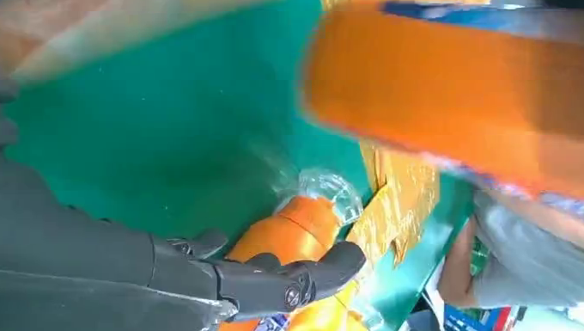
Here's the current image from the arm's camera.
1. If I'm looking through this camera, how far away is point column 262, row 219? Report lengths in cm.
approximately 32.4 cm
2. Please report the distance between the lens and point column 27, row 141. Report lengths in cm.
approximately 16.9 cm
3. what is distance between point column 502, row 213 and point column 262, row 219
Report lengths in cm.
approximately 67.0 cm
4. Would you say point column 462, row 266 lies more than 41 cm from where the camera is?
yes
